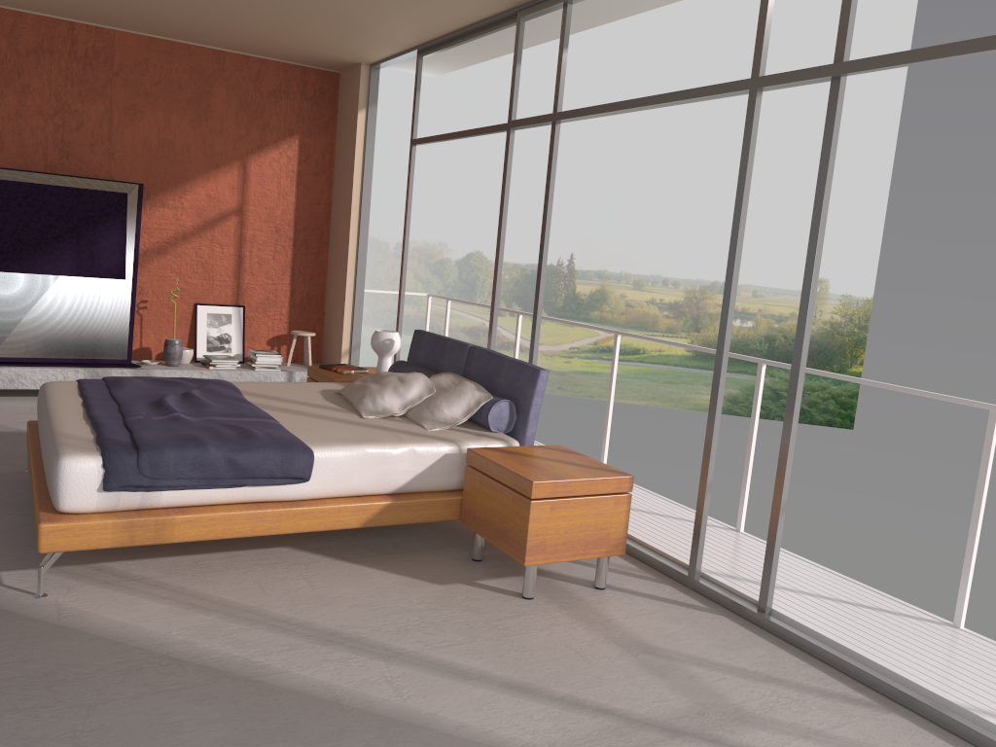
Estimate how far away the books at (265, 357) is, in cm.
814.7
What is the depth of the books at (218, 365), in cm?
797.8
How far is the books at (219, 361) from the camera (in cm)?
797.5
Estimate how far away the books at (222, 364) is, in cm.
798.9
